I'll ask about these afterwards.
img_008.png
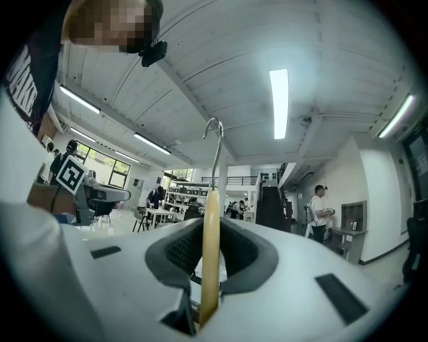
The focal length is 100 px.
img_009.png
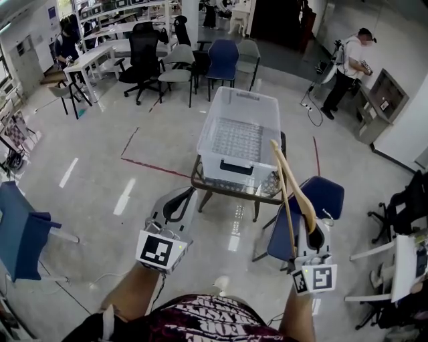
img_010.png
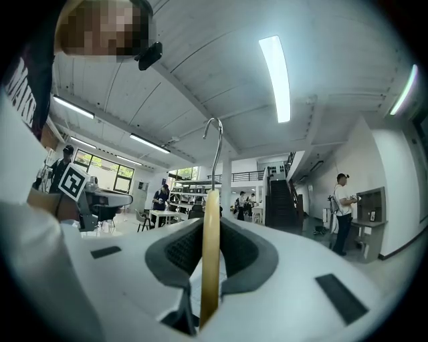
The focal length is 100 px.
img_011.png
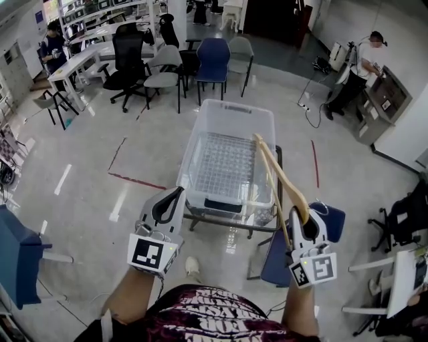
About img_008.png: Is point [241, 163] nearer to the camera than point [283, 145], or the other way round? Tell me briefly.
Point [283, 145], it seems.
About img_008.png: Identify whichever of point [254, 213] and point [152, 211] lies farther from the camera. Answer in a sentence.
That's point [254, 213].
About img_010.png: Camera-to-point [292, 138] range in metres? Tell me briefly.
Roughly 2.13 meters from the viewpoint.
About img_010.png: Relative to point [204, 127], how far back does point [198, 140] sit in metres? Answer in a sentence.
It's 0.50 meters deeper.
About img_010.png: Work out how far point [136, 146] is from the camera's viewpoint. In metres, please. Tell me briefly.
About 3.11 meters.
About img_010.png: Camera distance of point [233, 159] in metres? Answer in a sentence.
Point [233, 159] sits about 3.18 meters away.
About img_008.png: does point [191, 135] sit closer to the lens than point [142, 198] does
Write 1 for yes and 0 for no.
1
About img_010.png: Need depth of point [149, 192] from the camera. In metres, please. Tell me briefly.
Somewhere near 5.23 meters.
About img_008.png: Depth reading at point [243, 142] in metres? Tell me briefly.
Around 2.50 meters.
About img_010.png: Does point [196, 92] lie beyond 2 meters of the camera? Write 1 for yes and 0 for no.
0
